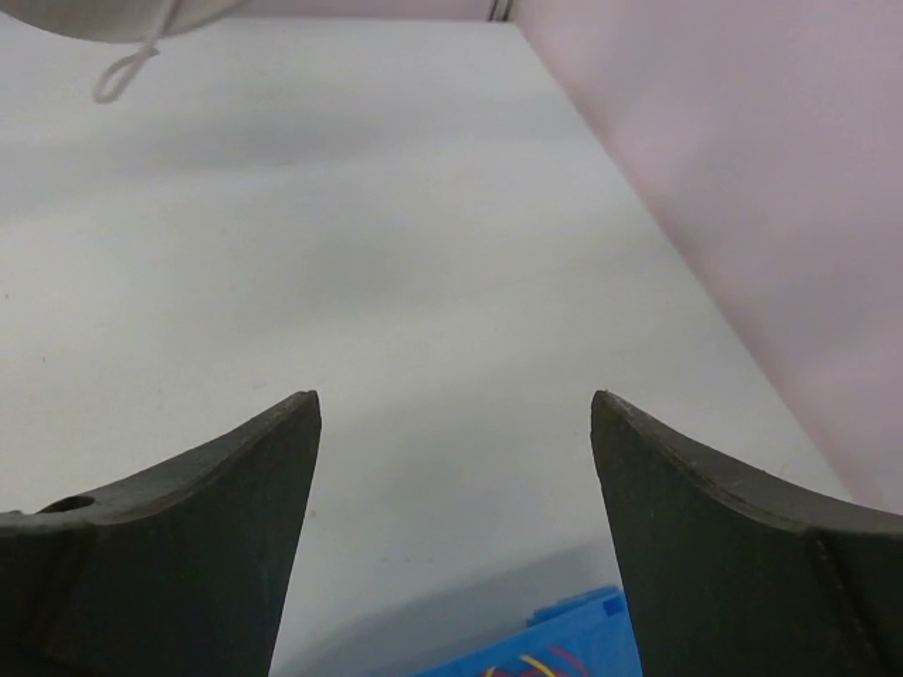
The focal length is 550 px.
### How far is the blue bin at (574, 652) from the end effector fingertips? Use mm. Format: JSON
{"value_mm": 263}

